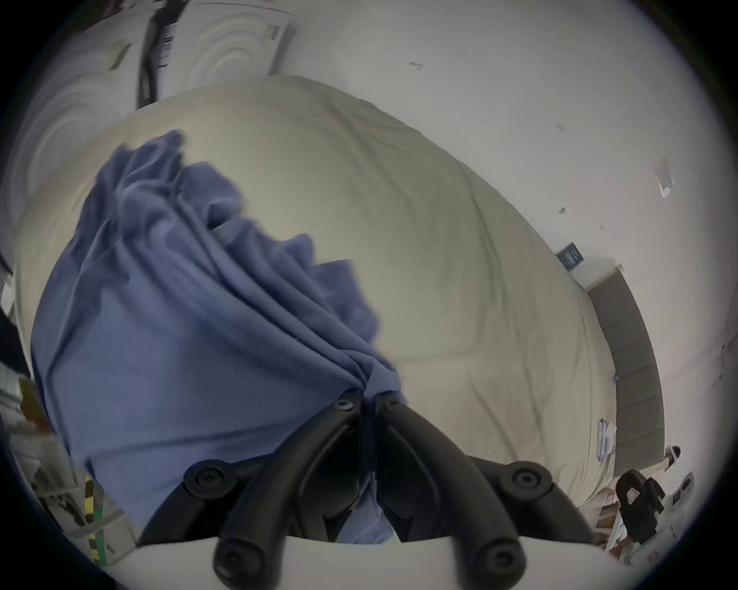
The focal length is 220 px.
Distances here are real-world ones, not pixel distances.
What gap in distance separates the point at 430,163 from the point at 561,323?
1.804 feet

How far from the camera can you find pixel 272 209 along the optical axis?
7.79 inches

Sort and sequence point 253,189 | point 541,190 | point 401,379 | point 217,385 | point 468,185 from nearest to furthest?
1. point 217,385
2. point 401,379
3. point 253,189
4. point 468,185
5. point 541,190

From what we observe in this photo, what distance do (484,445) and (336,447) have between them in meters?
0.199

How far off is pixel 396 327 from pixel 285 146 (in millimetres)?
298

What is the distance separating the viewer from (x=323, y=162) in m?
0.273

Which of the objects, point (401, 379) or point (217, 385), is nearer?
point (217, 385)

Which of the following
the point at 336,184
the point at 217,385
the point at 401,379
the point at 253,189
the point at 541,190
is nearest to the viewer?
the point at 217,385

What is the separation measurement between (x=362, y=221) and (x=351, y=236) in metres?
0.033

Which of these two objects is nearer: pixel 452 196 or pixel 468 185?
pixel 452 196

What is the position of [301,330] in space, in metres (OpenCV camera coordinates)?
(-0.044, 0.022, 0.137)

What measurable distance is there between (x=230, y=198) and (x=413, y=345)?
219 millimetres

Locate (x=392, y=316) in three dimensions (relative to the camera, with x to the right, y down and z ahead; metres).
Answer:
(0.021, 0.019, 0.201)

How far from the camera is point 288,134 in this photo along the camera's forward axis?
278 mm

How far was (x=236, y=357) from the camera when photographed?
119 mm

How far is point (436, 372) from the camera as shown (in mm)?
194

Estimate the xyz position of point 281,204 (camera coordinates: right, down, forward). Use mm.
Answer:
(-92, -96, 206)

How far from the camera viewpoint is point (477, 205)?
18.89 inches

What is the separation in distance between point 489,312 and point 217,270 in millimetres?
314

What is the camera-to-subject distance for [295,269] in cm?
15.7

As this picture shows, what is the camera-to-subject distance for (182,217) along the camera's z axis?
123mm

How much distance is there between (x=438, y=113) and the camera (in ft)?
2.225

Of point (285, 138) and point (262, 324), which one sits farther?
point (285, 138)
